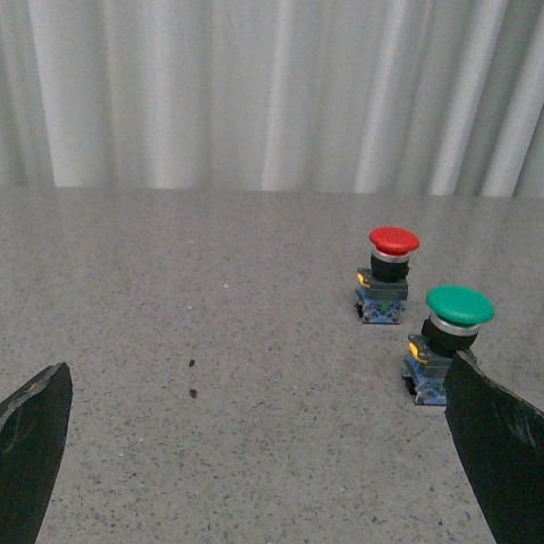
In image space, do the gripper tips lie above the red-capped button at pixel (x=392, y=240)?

No.

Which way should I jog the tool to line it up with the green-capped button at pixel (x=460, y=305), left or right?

Right.

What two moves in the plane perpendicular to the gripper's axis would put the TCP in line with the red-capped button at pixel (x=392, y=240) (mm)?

Right: 135 millimetres / down: 81 millimetres.

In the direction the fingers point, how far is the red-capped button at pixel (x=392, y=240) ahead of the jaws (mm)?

About 243 millimetres.

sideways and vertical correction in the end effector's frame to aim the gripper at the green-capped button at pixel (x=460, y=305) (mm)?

Right: 144 millimetres / down: 81 millimetres.

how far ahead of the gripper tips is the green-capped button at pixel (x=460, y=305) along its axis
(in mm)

About 150 millimetres.

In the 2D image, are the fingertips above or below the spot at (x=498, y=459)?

Above.

